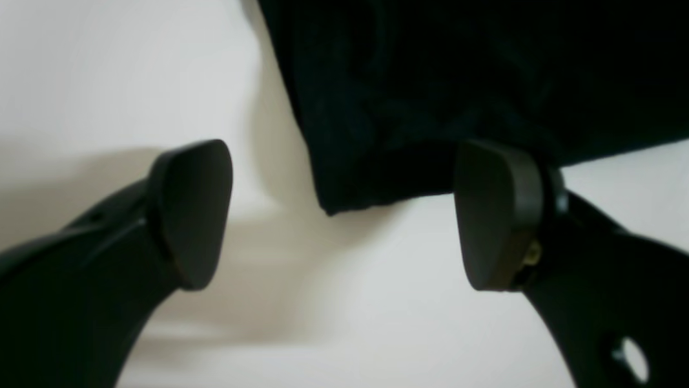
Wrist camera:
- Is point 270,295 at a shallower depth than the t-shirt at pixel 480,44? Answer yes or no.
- no
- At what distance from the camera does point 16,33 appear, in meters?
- 0.150 m
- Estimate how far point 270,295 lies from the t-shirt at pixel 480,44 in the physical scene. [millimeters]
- 131 mm
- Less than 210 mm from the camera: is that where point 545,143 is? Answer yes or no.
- yes
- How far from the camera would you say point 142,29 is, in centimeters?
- 13.8 cm
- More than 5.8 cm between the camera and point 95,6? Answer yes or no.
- yes
